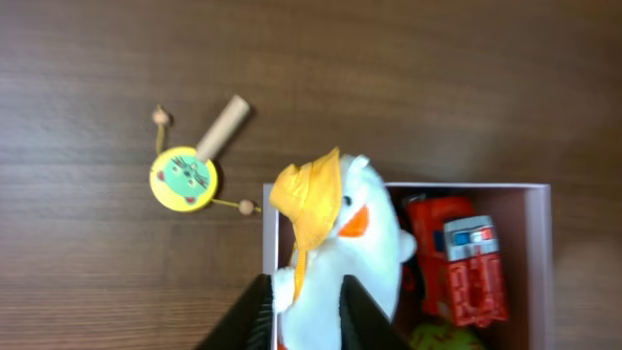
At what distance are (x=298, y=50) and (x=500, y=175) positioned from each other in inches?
9.20

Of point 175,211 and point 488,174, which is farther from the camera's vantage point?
point 488,174

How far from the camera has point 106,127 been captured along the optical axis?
0.869 ft

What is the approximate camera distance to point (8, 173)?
0.249 m

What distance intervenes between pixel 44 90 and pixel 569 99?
19.50 inches

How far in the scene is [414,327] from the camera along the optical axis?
301 mm

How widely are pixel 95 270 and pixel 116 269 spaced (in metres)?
0.015

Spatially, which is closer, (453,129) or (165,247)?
(165,247)

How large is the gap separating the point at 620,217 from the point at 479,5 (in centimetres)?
27.8

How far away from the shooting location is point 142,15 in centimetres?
27.3

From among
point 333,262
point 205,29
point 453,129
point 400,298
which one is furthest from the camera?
point 453,129

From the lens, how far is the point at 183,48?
0.917ft

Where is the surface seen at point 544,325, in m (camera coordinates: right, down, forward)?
(0.165, 0.106, 0.239)

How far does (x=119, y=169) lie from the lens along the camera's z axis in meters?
0.266

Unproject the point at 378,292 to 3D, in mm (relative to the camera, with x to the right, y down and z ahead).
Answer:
(37, 65, 188)

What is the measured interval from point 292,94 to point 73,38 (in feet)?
0.581

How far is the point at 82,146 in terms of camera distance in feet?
0.855

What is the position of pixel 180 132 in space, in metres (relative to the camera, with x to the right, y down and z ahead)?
(-0.106, -0.035, 0.277)

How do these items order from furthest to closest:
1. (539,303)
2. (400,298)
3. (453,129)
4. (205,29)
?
(453,129) > (400,298) > (205,29) > (539,303)

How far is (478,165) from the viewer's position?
33.5 cm

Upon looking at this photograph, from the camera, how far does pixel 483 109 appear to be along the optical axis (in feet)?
1.114

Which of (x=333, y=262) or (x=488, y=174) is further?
(x=488, y=174)

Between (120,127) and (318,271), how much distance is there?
0.651 feet
